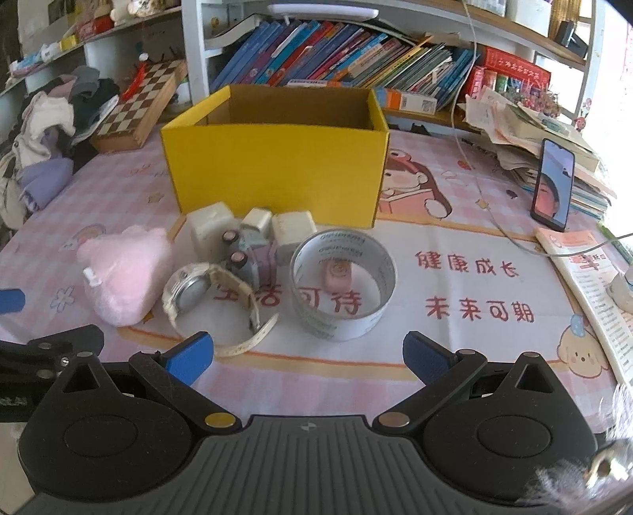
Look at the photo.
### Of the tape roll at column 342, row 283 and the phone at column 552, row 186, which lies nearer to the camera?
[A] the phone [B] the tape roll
[B]

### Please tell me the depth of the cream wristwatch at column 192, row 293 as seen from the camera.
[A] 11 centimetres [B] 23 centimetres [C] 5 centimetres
[B]

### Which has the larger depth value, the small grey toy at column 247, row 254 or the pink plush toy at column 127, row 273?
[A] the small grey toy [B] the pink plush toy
[A]

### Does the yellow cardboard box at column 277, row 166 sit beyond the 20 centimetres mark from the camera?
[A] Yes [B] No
[A]

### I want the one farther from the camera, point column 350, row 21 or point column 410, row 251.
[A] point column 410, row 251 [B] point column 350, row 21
[B]

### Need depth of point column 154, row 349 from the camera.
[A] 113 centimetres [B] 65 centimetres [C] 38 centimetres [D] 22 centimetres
[D]

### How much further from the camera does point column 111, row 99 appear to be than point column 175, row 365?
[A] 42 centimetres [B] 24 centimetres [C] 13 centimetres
[A]

